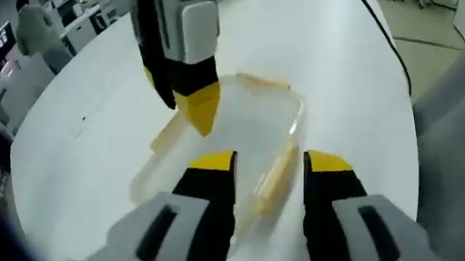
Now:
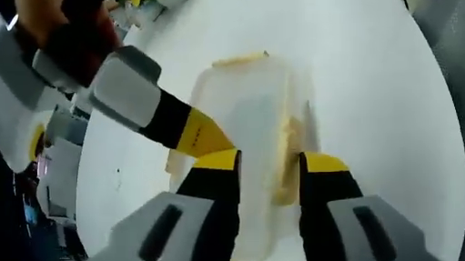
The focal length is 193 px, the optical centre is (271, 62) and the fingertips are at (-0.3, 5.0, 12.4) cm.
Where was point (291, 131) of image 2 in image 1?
[290, 159]
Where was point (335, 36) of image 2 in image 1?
[343, 96]
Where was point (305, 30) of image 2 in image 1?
[320, 80]
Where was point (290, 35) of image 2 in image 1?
[306, 79]
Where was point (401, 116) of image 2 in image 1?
[372, 180]
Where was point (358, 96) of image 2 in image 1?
[344, 152]
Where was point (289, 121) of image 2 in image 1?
[292, 150]
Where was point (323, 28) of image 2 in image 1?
[336, 85]
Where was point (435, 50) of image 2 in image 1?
[419, 139]
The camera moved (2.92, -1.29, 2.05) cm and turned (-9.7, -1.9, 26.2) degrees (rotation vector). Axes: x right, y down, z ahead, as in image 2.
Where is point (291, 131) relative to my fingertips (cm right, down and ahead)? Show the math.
Same point in image 1: (290, 159)
Lens distortion: too large to triangulate
Depth by eye ~ 13.0 cm
Right of the camera ~ 1.4 cm
Down from the camera ~ 4.9 cm
From the fingertips = (right, down, depth) - fingertips = (1.4, 4.9, 13.0) - (-0.3, 5.0, 12.4) = (1.7, -0.1, 0.6) cm
Between the fingers? maybe
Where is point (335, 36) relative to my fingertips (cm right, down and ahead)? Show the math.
Same point in image 1: (343, 96)
Lens distortion: too large to triangulate
Depth by eye ~ 23.4 cm
Right of the camera ~ 8.2 cm
Down from the camera ~ -3.3 cm
From the fingertips = (right, down, depth) - fingertips = (8.2, -3.3, 23.4) - (-0.3, 5.0, 12.4) = (8.5, -8.3, 11.0) cm
Between the fingers? no
